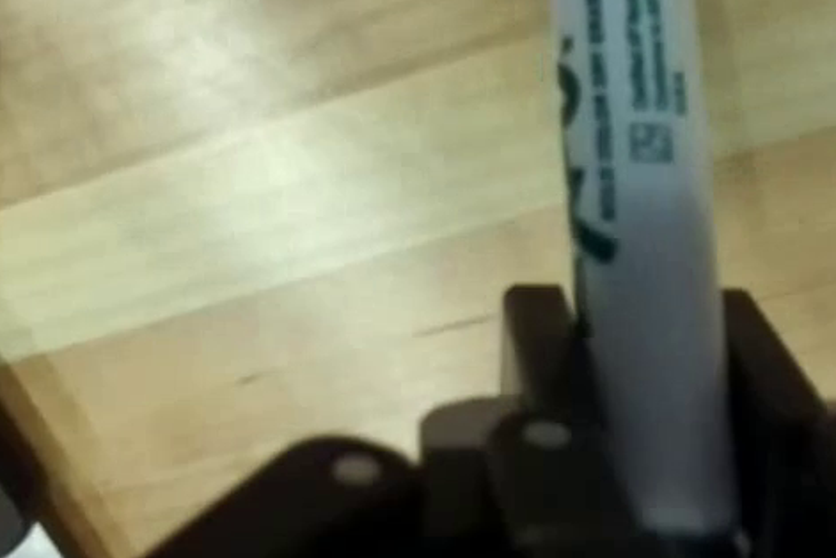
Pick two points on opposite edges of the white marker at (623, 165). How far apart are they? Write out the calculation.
Physical size ~ 1.7 cm
Endpoints: (566, 171), (706, 158)
Apparent size = sqrt((706 - 566)**2 + (171 - 158)**2) = 141 px
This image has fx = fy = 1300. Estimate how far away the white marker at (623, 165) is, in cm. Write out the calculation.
Distance = focal length * physical size / apparent size = 1300 * 1.7 / 141 = 15.7 cm
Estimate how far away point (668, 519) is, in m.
0.142
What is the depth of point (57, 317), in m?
0.226
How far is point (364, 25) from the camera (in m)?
0.197
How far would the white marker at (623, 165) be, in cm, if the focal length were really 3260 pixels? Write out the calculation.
Distance = focal length * physical size / apparent size = 3260 * 1.7 / 141 = 39.3 cm
